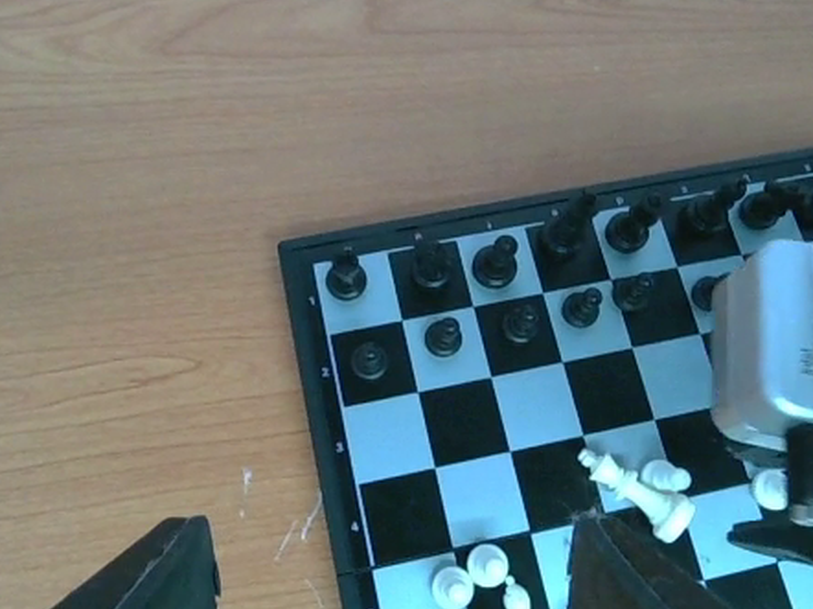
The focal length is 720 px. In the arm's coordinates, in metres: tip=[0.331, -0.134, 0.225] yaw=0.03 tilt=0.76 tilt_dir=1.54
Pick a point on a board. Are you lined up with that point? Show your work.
Board: at (446, 455)
Going straight down, the gripper lands at: (365, 553)
Error right in the image ≈ 0.032 m
Error up in the image ≈ 0.038 m
Image right, in the arm's axes = (cos(yaw), sin(yaw)) = (cos(0.03), sin(0.03)) = (1.000, 0.030)
Image up, in the arm's axes = (-sin(yaw), cos(yaw)) = (-0.030, 1.000)
Move = error right · image right + error up · image up = 0.032 · (1.000, 0.030) + 0.038 · (-0.030, 1.000) = (0.031, 0.039) m
New position = tip + move = (0.331, -0.134) + (0.031, 0.039) = (0.362, -0.095) m
Length of the move = √(0.031² + 0.039²) = 0.050 m
Lined up (within 0.02 m)? 0.050 ≥ 0.02, so no
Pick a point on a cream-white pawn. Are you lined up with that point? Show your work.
Cream-white pawn: at (666, 510)
Going straight down, the gripper lands at: (365, 553)
Error right in the image ≈ 0.116 m
Error up in the image ≈ 0.016 m
Image right, in the arm's axes = (cos(yaw), sin(yaw)) = (cos(0.03), sin(0.03)) = (1.000, 0.030)
Image up, in the arm's axes = (-sin(yaw), cos(yaw)) = (-0.030, 1.000)
Move = error right · image right + error up · image up = 0.116 · (1.000, 0.030) + 0.016 · (-0.030, 1.000) = (0.116, 0.019) m
New position = tip + move = (0.331, -0.134) + (0.116, 0.019) = (0.447, -0.115) m
Length of the move = √(0.116² + 0.019²) = 0.118 m
Lined up (within 0.02 m)? 0.118 ≥ 0.02, so no
